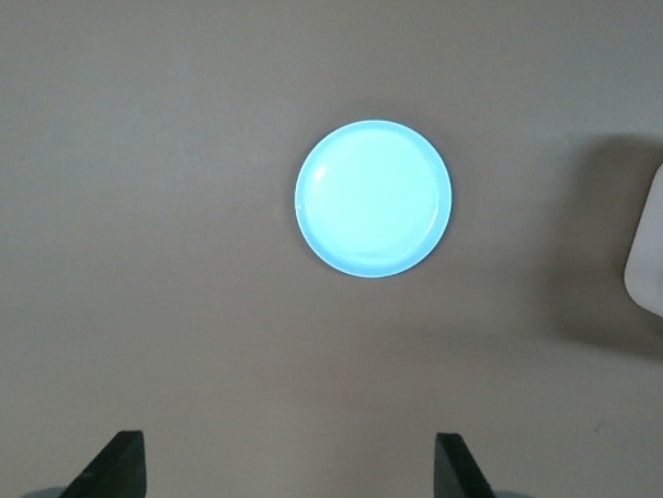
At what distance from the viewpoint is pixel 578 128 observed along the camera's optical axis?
59.1 centimetres

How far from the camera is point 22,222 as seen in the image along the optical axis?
633mm

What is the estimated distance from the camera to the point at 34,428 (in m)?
0.661

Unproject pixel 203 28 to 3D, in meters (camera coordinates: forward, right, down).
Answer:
(0.600, -0.154, -0.264)

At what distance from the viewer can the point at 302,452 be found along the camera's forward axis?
0.646 meters

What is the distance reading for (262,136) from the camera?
0.609 meters

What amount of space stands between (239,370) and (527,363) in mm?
371

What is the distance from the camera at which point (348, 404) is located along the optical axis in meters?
0.637

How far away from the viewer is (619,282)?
0.605m

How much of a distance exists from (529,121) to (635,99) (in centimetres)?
12.2

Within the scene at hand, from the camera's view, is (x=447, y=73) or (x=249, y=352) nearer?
(x=447, y=73)

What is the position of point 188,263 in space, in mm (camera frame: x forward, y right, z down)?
(628, -184, 19)

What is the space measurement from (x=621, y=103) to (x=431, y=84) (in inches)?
8.72

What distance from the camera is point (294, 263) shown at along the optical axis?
622 mm

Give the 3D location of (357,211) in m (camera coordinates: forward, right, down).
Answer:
(0.607, 0.031, -0.045)

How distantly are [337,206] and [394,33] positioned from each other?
212 millimetres

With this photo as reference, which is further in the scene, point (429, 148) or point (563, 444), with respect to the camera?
point (563, 444)

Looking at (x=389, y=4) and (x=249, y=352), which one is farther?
(x=249, y=352)

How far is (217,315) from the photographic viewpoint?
0.633 meters

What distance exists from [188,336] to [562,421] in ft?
1.629

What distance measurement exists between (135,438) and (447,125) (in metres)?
0.539
